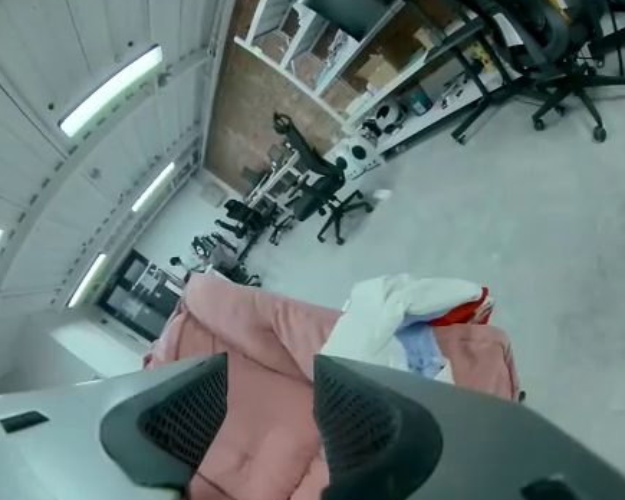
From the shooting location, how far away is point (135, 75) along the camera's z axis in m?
1.280

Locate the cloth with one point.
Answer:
[404,306]

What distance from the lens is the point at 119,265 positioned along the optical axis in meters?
3.854

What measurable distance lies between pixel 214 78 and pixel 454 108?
3296mm

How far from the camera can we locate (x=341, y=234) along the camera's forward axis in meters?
2.079

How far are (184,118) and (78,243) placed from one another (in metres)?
3.056

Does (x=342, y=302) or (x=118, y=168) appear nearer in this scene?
(x=342, y=302)

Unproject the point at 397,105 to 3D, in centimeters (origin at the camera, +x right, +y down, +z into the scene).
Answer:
(88.2, -141.6, 193.1)

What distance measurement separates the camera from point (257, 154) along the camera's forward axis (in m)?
4.118

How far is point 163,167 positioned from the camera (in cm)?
356.4

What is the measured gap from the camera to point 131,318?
3841mm

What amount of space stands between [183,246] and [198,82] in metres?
3.349

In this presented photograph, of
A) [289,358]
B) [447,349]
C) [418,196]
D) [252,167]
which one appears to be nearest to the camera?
[447,349]

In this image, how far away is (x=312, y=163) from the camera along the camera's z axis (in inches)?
70.51

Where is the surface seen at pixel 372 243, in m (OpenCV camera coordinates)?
(0.447, -0.048, 1.621)

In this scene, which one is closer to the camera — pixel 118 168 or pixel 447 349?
pixel 447 349

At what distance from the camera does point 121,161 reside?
2.461 metres

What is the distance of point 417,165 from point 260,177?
3201 millimetres
